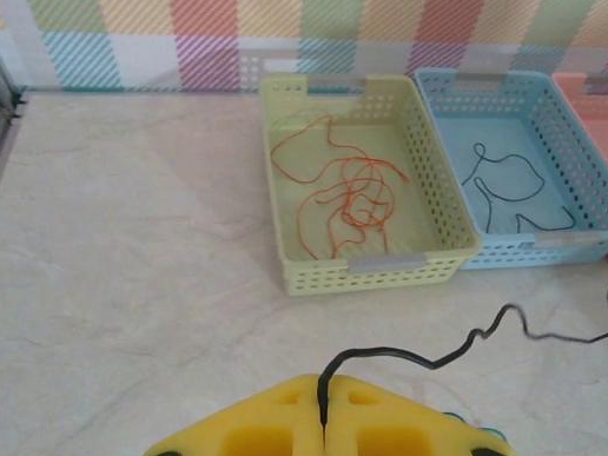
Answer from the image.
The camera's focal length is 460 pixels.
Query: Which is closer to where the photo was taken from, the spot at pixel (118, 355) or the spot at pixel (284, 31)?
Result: the spot at pixel (118, 355)
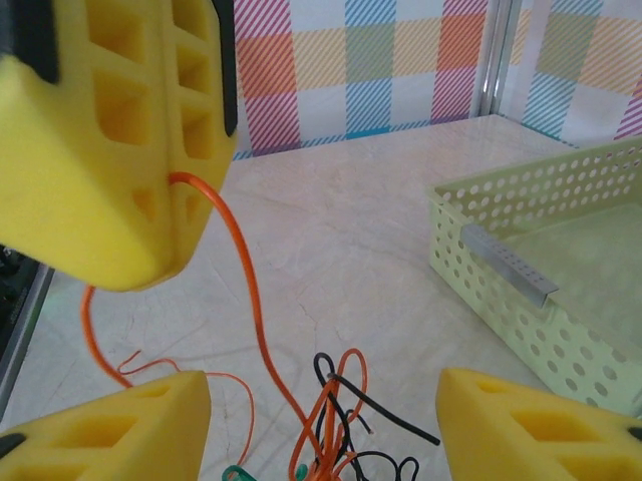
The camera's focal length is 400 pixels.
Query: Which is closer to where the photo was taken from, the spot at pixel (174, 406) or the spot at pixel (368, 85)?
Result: the spot at pixel (174, 406)
